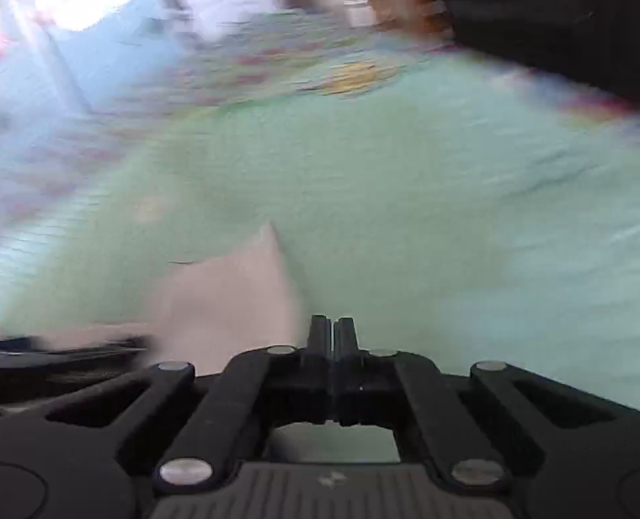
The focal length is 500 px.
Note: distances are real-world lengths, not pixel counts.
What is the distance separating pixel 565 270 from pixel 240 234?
0.749 ft

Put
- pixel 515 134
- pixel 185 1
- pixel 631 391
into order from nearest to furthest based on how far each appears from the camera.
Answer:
1. pixel 631 391
2. pixel 515 134
3. pixel 185 1

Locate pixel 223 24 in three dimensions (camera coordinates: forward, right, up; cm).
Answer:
(192.9, -42.1, 99.7)

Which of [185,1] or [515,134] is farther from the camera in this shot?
[185,1]

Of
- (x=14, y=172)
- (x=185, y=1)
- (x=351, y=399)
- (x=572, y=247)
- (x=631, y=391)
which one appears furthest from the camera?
(x=185, y=1)

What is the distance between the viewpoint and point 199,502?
55mm

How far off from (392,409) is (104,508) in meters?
0.06

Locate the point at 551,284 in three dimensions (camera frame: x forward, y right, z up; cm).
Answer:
(20.4, 10.3, -1.3)

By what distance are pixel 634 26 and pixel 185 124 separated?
0.82m

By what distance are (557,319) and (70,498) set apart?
188 mm

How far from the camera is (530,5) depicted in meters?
0.91

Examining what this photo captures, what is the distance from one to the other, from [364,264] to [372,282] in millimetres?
18

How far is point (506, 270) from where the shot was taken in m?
0.22

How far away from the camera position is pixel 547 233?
0.23 m

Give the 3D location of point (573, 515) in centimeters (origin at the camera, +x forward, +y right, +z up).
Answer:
(4.9, 3.0, -3.2)

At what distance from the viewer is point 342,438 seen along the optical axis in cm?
19.3

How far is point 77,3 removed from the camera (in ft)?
5.69

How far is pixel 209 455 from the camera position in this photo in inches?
2.54

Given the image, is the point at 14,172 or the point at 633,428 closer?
the point at 633,428

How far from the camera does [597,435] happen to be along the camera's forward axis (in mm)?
63

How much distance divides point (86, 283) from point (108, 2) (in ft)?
6.24

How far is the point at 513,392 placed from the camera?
3.22 inches

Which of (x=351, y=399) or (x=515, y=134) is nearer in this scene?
(x=351, y=399)
